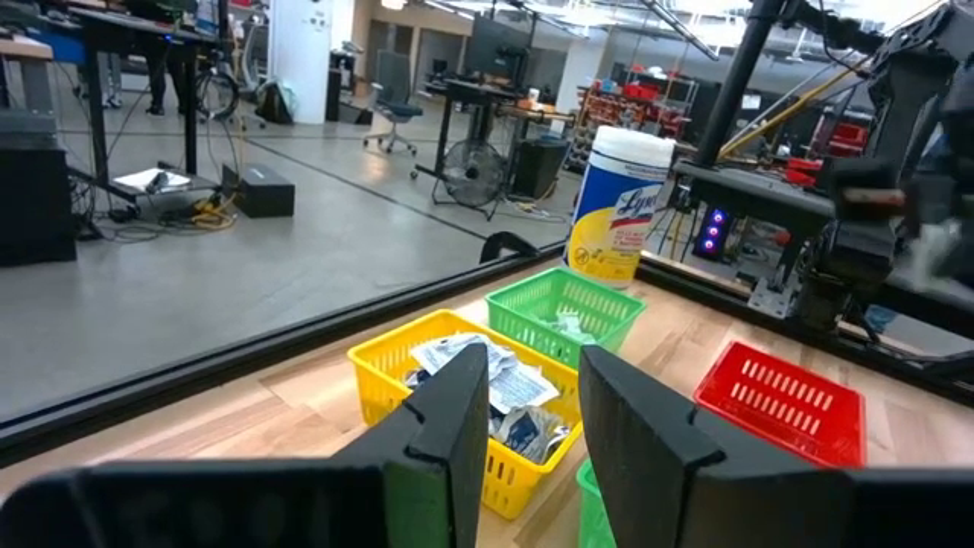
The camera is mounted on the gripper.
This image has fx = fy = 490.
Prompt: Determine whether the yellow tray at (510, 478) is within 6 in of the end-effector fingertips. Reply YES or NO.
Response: NO

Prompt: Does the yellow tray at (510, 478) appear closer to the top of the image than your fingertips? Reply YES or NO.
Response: NO

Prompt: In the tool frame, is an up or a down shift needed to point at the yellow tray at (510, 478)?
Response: down

